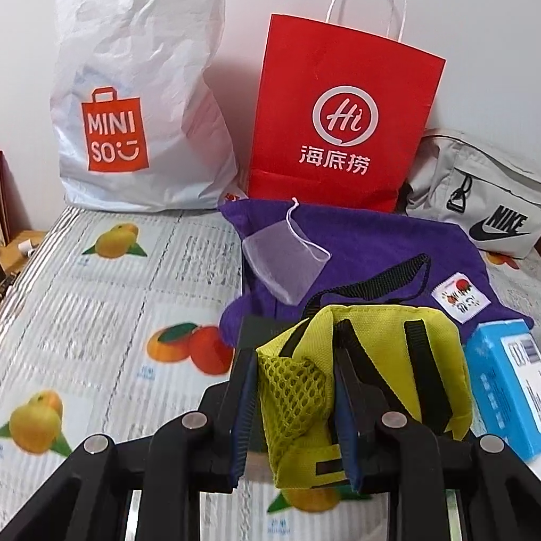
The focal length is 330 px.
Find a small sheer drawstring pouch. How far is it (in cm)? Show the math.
Position in the image: (283, 262)
Endpoints: (267, 226), (310, 288)
Apparent size = √((310 − 267)² + (288 − 226)²) = 75 px
True size ≈ 8.6 cm
Depth = focal length × true size ÷ apparent size = 330 × 8.6 ÷ 75 = 37.8 cm
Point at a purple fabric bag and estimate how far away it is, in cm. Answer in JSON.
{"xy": [350, 256], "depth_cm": 42.2}
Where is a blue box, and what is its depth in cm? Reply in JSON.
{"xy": [516, 384], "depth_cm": 25.6}
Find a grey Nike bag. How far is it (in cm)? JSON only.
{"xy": [483, 193], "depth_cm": 44.7}
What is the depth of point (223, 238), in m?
0.407
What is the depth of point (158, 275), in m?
0.343
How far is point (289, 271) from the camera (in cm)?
36.8
